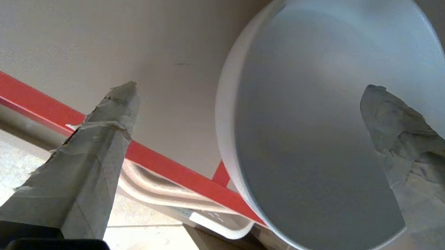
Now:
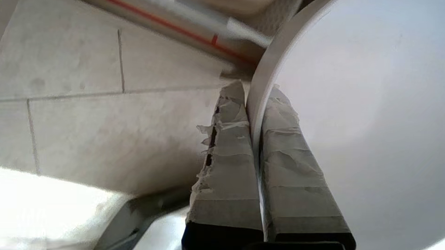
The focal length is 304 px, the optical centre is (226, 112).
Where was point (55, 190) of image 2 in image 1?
out of view
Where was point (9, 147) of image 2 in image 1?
out of view
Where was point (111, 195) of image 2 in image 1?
out of view
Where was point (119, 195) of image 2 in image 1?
out of view
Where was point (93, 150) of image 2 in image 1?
out of view
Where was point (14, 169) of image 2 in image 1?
out of view
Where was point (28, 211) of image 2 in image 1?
out of view
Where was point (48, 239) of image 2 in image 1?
out of view
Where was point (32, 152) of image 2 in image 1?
out of view
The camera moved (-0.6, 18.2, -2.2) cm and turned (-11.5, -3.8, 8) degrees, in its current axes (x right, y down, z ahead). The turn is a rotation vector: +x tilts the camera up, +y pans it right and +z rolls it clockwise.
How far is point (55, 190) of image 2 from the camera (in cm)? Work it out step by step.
Same point in image 1: out of view, so can't triangulate
Estimated depth ≈ 64.0 cm
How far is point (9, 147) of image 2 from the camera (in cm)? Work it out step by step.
Same point in image 1: out of view, so can't triangulate
Estimated depth ≈ 59.7 cm
